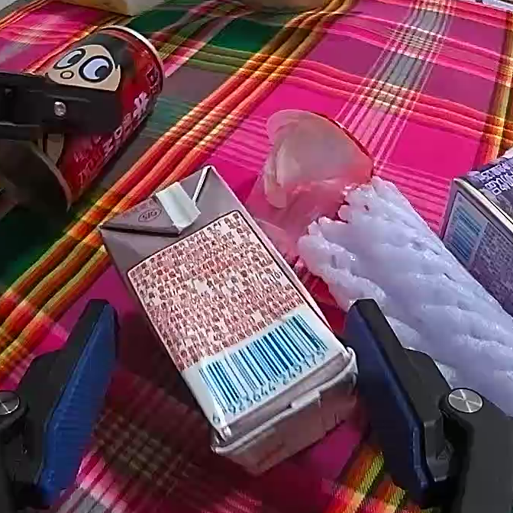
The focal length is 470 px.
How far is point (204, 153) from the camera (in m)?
0.215
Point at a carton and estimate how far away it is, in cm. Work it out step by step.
Pixel: (256, 353)
Opposite edges: (169, 354), (300, 281)
Size in pixels = √((300 - 169)² + (354 - 281)²) = 150 px
Physical size ≈ 3.3 cm
Distance = focal length × physical size / size in pixels = 470 × 3.3 / 150 = 10.3 cm
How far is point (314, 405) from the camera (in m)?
0.094
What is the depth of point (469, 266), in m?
0.138
